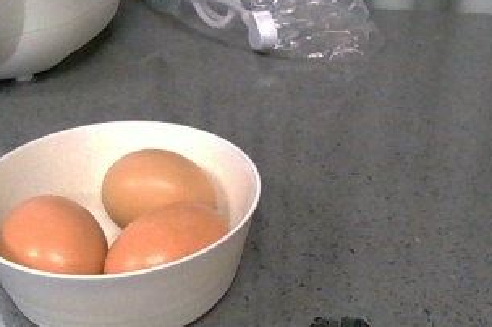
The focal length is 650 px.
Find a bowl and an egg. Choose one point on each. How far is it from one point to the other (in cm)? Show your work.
Bowl: pixel (146, 305), depth ~ 23.2 cm
Egg: pixel (49, 233), depth ~ 24.4 cm
Gap in the image plane ~ 4.6 cm
Depth gap = 24.4 - 23.2 = 1.2 cm
Straight-line distance = sqrt(gap in the image plane**2 + depth gap**2) = sqrt(4.6**2 + 1.2**2) = 4.8 cm
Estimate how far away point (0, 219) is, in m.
0.266
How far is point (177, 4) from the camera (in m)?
0.602
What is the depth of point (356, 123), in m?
0.431
